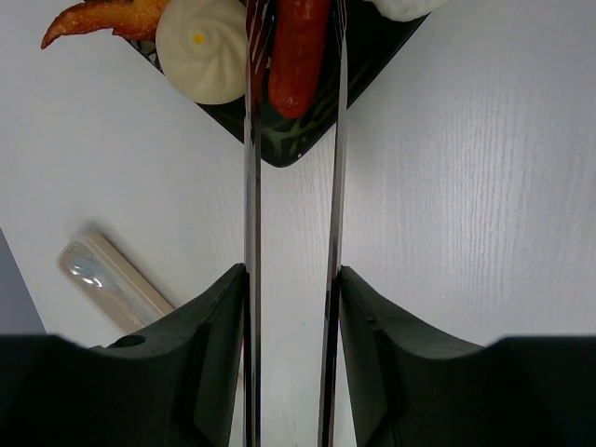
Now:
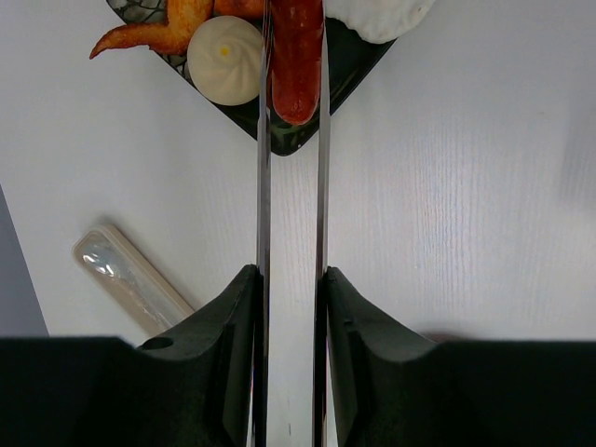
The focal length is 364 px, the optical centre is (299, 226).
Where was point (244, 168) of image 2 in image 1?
[238, 175]
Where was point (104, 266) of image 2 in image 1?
[91, 279]
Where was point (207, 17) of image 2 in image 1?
out of view
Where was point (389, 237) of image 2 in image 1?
[411, 260]
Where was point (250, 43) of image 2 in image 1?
[230, 24]
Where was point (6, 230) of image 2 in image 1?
out of view
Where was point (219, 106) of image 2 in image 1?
[200, 105]
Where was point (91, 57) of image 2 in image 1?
[43, 46]
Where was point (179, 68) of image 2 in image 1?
[152, 57]
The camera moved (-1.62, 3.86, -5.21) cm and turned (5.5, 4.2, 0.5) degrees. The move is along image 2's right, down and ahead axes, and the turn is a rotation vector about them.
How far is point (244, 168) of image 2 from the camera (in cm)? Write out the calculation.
Same point in image 1: (238, 175)
Lens distortion: small
With the camera's turn undone = (238, 175) rotated by (-5.5, -4.2, -0.5) degrees = (211, 210)
Parallax in y = 210 - 168 = 42 px
Pixels from centre = 210 - 226 = -16 px
Depth = (focal length * move down - pixels from centre * move ahead) / parallax = (364 * 3.86 - (-16) * (-5.21)) / 42 = (1405.04 - 83.36) / 42 = 1321.68 / 42 = 31.5 cm
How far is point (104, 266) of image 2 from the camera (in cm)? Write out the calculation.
Same point in image 1: (91, 279)
Lens distortion: small
With the camera's turn undone = (91, 279) rotated by (-5.5, -4.2, -0.5) degrees = (50, 321)
Parallax in y = 321 - 266 = 55 px
Pixels from centre = 321 - 226 = 95 px
Depth = (focal length * move down - pixels from centre * move ahead) / parallax = (364 * 3.86 - 95 * (-5.21)) / 55 = (1405.04 - (-494.95)) / 55 = 1899.99 / 55 = 34.5 cm
